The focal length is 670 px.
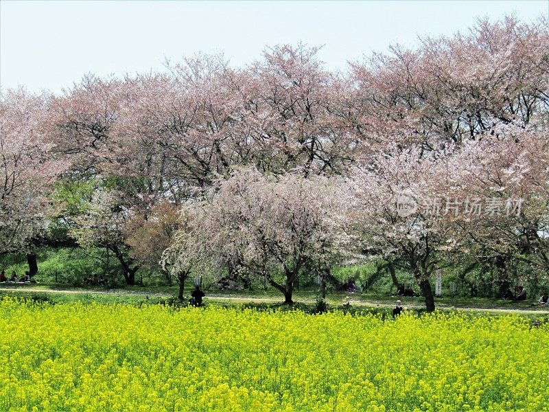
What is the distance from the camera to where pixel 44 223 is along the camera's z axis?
124ft

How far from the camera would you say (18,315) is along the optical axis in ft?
65.0

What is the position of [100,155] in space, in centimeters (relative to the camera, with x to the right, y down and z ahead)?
(-1026, -298, 3962)

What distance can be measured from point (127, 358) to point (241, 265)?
12.2m

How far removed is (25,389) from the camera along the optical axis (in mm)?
10906

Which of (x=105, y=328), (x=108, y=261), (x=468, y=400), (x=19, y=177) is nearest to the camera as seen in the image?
(x=468, y=400)

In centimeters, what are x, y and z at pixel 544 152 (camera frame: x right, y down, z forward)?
(931, -183, 2317)

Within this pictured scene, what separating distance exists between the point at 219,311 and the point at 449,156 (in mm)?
12933

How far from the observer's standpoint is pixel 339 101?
3734 cm

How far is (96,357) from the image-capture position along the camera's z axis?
47.7 feet

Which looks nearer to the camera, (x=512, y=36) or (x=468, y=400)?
(x=468, y=400)

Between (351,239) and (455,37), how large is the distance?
17134mm

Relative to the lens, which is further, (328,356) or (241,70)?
(241,70)

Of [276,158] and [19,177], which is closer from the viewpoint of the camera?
[19,177]

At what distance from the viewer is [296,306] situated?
25.1 meters

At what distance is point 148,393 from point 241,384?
241 centimetres

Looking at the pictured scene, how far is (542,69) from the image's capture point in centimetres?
3288

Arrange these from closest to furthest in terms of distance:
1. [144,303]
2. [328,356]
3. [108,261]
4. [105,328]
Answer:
[328,356] → [105,328] → [144,303] → [108,261]

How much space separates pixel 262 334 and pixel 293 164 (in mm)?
21607

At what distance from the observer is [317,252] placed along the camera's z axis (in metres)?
26.4

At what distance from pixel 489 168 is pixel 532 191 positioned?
5.47 feet

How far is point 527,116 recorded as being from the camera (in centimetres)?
3306

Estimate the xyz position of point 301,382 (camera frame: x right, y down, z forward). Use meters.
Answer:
(0.48, 3.11, 11.80)
